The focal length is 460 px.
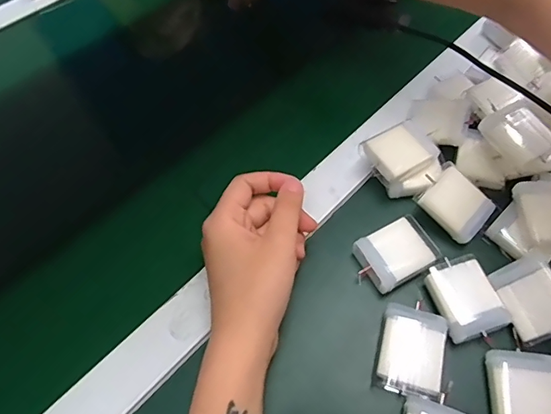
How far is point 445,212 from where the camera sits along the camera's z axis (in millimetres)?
349

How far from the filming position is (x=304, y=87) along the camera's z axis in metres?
0.591

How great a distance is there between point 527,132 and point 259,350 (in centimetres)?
25.4

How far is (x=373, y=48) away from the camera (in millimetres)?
521

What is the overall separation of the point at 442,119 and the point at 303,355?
222 mm

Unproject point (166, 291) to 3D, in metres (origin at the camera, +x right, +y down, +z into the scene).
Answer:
(-0.136, 0.102, 0.618)

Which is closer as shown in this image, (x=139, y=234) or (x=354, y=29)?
(x=354, y=29)

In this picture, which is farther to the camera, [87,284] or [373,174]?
[87,284]

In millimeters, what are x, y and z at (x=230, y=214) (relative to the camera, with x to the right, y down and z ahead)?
(-29, 3, 317)

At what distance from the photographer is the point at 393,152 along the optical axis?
1.182 feet

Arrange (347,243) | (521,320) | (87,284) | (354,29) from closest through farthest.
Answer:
(521,320)
(347,243)
(354,29)
(87,284)

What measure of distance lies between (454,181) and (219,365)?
21.7cm

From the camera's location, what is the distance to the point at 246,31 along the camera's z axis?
1.864 feet

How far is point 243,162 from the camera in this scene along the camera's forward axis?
0.640 meters

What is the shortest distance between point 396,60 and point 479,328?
32.3 cm

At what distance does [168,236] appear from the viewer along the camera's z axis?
0.629m

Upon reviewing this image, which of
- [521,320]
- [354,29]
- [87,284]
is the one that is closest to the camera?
[521,320]

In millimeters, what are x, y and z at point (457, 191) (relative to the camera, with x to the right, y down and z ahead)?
(144, -14, 353)

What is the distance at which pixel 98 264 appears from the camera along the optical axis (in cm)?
58.9

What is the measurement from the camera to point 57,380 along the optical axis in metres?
0.529

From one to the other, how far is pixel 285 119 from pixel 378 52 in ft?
0.525

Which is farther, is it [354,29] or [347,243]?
[354,29]

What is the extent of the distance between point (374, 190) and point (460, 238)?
0.077m
